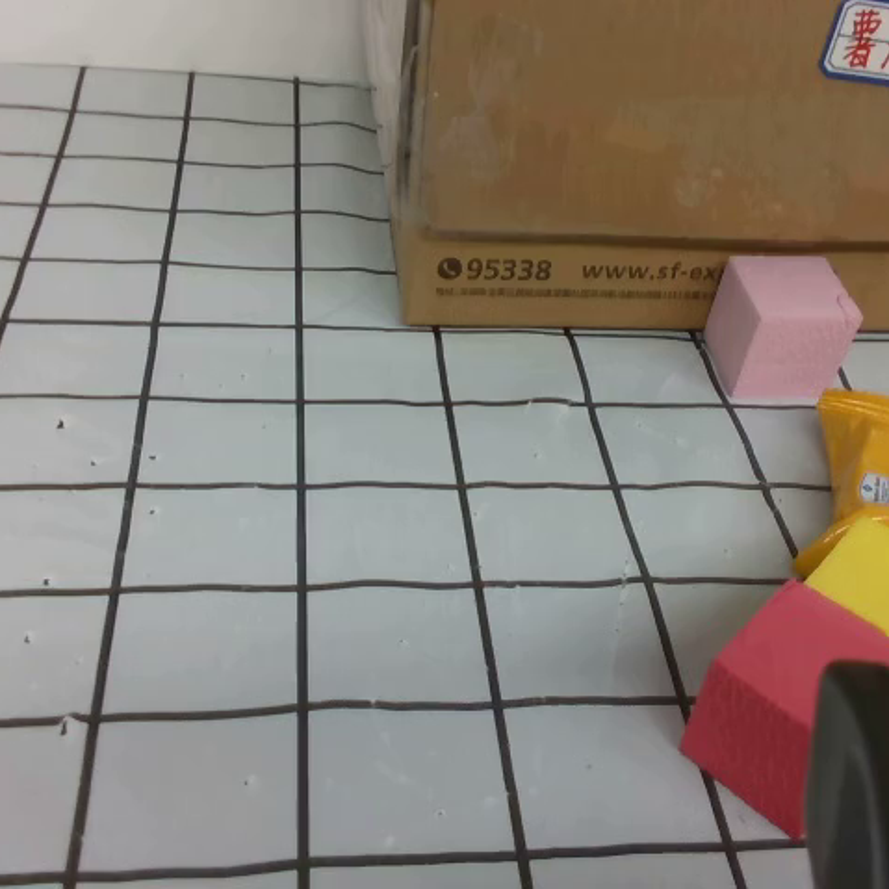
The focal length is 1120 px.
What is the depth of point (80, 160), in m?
0.490
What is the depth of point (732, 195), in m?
0.389
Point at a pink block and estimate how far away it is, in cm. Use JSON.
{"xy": [785, 322], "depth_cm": 38.6}
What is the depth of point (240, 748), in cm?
27.6
